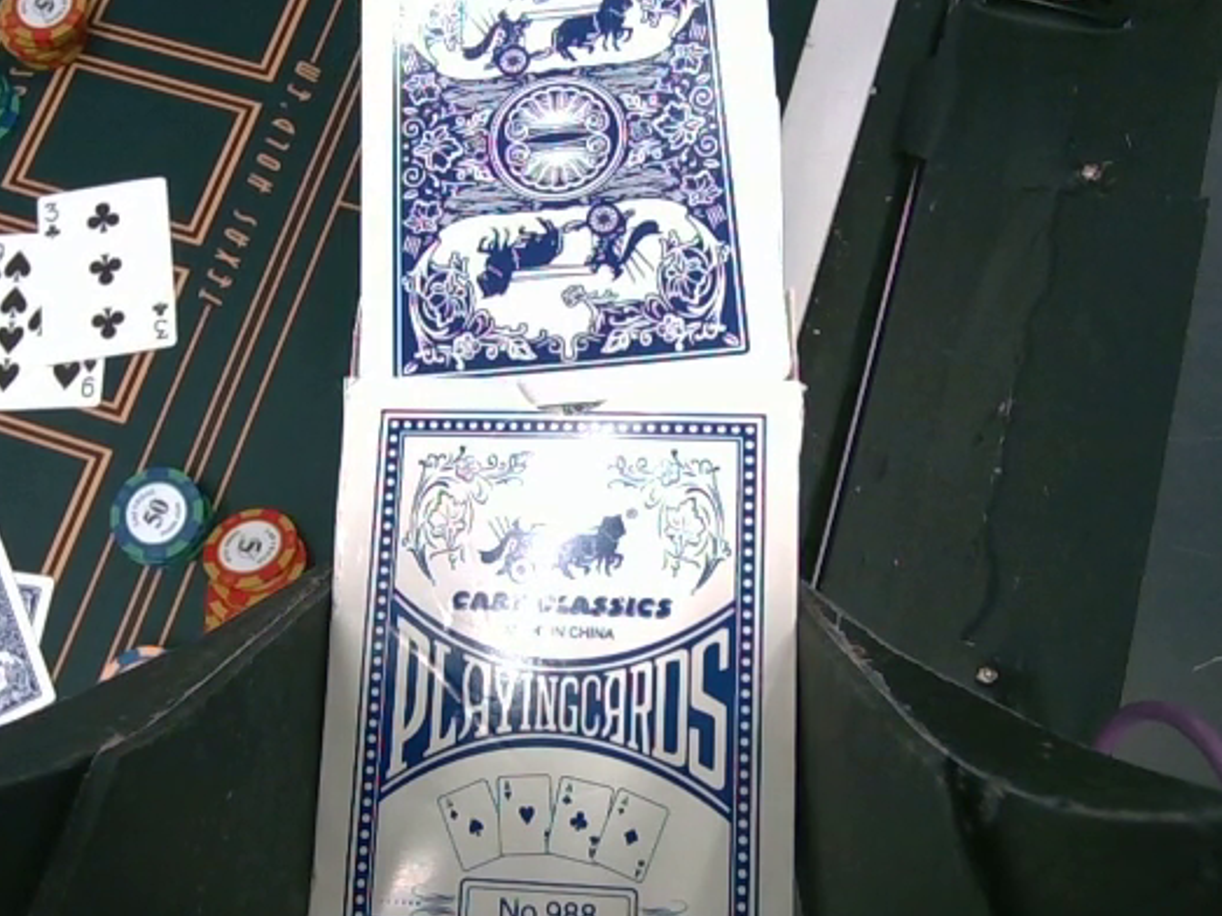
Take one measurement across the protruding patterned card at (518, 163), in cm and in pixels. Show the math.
Physical span ~ 6.1 cm
Endpoints: (366, 174), (755, 148)
Span in pixels = sqrt((755 - 366)**2 + (174 - 148)**2) = 390 px
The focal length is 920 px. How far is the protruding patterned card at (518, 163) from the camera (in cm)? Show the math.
Distance = focal length * physical span / span in pixels = 920 * 6.1 / 390 = 14.4 cm
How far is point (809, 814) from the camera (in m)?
0.114
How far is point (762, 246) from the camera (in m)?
0.136
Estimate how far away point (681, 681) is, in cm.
12.3
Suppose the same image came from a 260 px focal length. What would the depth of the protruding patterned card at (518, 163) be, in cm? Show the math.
Distance = focal length * physical span / span in pixels = 260 * 6.1 / 390 = 4.1 cm
